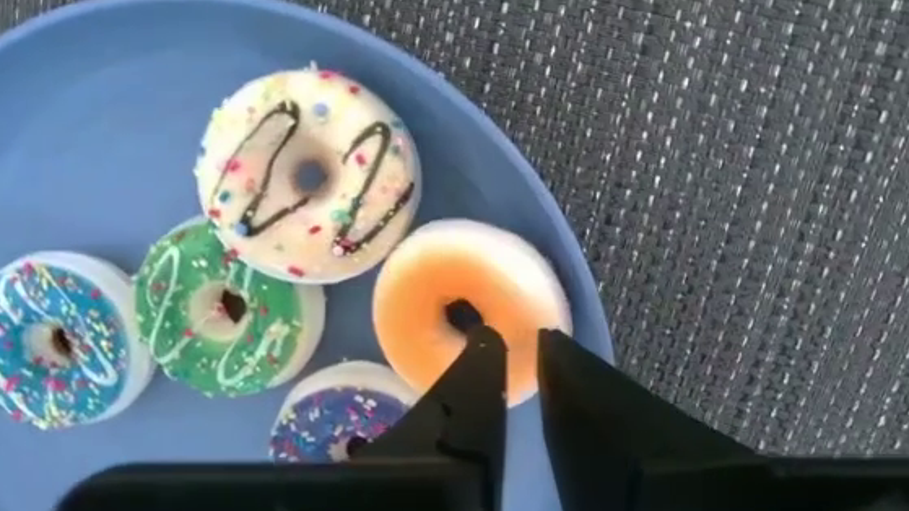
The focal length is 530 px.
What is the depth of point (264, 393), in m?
0.14
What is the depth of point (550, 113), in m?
0.14
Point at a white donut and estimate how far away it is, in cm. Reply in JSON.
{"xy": [309, 173], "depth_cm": 11.5}
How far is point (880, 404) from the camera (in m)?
0.14
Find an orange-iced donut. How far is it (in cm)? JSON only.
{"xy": [434, 293], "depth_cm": 11.6}
